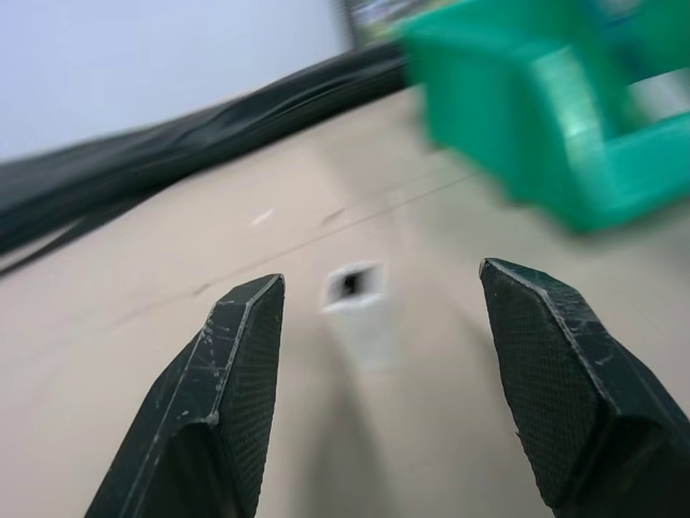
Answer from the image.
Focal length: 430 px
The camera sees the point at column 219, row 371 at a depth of 63 mm.
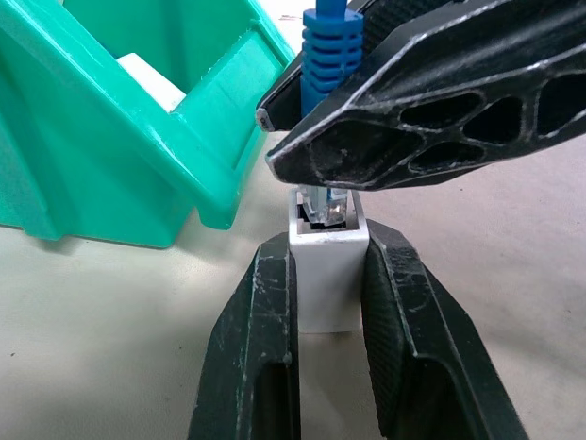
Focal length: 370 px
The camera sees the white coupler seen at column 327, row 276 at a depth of 85 mm.
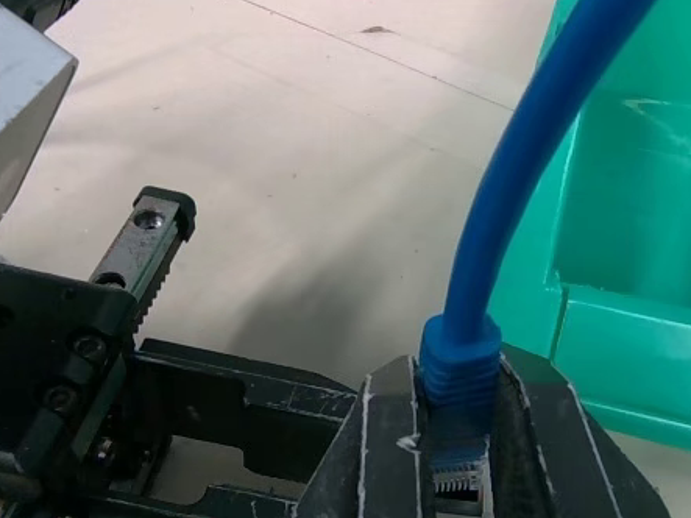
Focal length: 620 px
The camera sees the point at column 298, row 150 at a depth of 206 mm.
